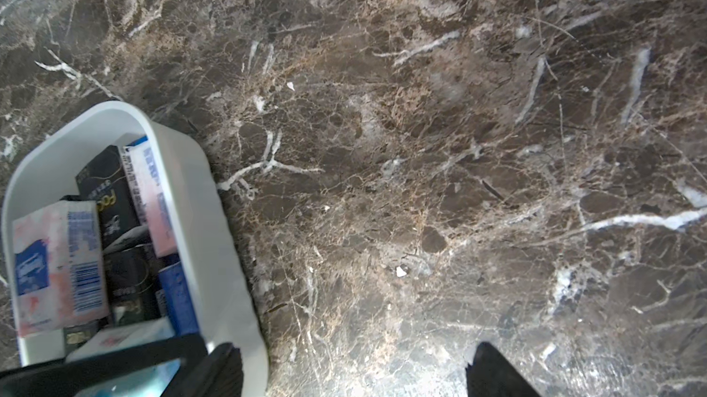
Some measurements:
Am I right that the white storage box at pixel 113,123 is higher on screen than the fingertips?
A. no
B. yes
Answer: B
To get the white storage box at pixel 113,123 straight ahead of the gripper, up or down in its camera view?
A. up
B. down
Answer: A
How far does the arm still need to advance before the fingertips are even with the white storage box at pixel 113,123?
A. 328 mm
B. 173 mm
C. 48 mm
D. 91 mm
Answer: B
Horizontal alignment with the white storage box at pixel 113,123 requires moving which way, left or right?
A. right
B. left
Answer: B
